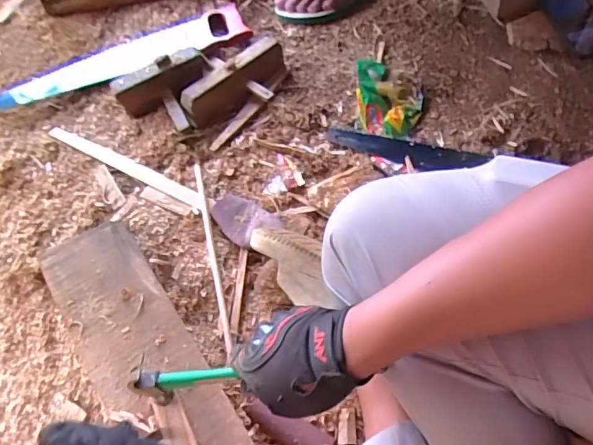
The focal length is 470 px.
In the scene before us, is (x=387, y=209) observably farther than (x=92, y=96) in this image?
No

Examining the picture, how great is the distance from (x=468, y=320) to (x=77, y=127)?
676 millimetres

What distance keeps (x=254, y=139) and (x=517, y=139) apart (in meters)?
0.408

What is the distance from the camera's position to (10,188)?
720 mm

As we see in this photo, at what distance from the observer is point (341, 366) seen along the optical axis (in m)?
0.368

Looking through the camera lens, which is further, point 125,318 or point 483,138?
point 483,138

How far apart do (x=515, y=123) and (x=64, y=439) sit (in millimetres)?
726

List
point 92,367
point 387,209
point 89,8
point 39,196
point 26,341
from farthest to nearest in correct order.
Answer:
point 89,8
point 39,196
point 26,341
point 92,367
point 387,209

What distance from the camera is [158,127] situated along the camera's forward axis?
2.474ft

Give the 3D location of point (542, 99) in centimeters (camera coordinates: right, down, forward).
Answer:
(39.5, -19.8, 75.7)

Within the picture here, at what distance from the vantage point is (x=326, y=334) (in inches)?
15.14

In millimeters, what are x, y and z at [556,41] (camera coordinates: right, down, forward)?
(422, -294, 765)

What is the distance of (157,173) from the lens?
2.355ft

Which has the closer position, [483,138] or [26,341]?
[26,341]

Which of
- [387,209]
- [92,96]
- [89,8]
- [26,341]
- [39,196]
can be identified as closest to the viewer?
[387,209]

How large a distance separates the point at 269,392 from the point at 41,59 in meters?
0.748

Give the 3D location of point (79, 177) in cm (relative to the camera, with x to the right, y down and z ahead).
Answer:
(-33.3, -6.9, 72.2)

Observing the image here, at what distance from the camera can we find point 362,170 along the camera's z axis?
0.715m

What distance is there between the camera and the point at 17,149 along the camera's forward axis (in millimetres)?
745

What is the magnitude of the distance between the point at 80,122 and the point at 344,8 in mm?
514

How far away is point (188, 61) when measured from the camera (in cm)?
75.7

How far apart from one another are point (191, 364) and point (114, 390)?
0.295 ft

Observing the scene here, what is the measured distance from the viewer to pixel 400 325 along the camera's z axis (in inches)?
14.18
